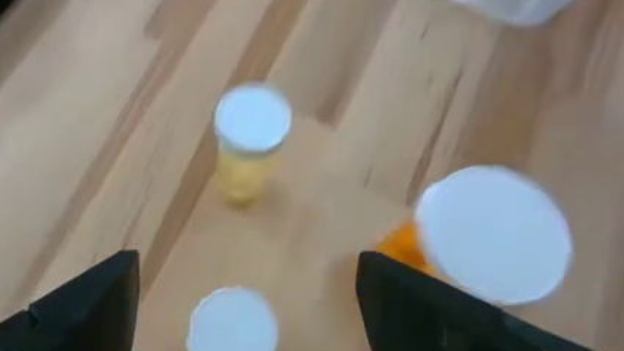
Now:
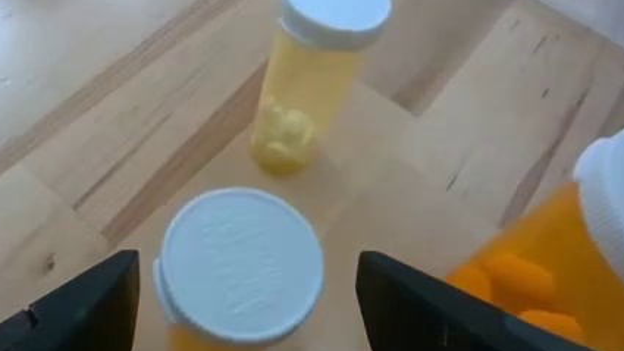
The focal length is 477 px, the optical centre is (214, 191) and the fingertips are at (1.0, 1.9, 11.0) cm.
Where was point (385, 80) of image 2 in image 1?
[309, 96]
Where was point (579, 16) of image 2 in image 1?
out of view
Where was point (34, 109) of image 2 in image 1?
[59, 199]
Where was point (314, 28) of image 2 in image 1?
[241, 151]
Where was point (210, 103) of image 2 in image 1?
[181, 162]
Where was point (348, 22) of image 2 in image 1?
[264, 143]
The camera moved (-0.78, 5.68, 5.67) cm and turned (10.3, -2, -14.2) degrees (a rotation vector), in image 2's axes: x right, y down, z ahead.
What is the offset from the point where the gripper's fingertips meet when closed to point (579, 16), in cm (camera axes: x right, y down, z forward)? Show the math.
In image 1: out of view, so can't triangulate
Estimated depth: about 22.0 cm
Right of the camera: about 17.1 cm
Down from the camera: about -8.2 cm
From the fingertips = (right, down, depth) - fingertips = (17.1, -8.2, 22.0) - (1.0, 1.9, 11.0) = (16.1, -10.1, 11.0) cm
Between the fingers? no
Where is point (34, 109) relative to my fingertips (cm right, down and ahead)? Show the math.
In image 1: (59, 199)
Lens distortion: small
Without the rotation = (59, 199) rotated by (-10.3, 2, 14.2) degrees = (68, 248)
Disparity in y = 248 - 109 = 139 px
Pixels from centre = 248 - 191 = 57 px
Depth = (focal length * move down - pixels from centre * move ahead) / disparity = (477 * 5.68 - 57 * 5.67) / 139 = (2709.36 - 323.19) / 139 = 2386.17 / 139 = 17.2 cm
Right of the camera = (x - centre x) * depth / focal length = (34 - 214) * 17.2 / 477 = -6.5 cm
Down from the camera = (y - centre y) * depth / focal length = (109 - 191) * 17.2 / 477 = -3.0 cm
From the fingertips = (right, down, depth) - fingertips = (-6.5, -3.0, 17.2) - (1.0, 1.9, 11.0) = (-7.5, -4.9, 6.2) cm
Between the fingers? no
